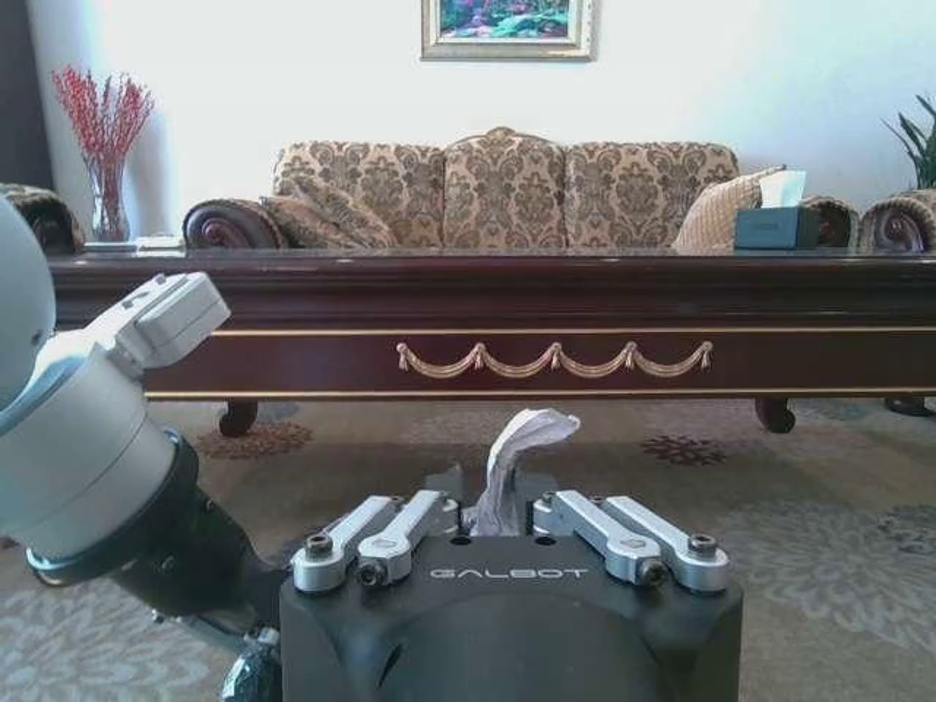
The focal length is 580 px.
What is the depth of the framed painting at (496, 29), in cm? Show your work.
Physical span ≈ 77.5 cm
Endpoints: (423, 29), (591, 29)
Apparent span = 591 - 423 = 168 px
Distance from the camera = focal length · physical span / apparent span = 580 · 77.5 / 168 = 267.6 cm
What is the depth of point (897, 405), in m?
1.747
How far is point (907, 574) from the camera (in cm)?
91.2
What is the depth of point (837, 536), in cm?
102.7
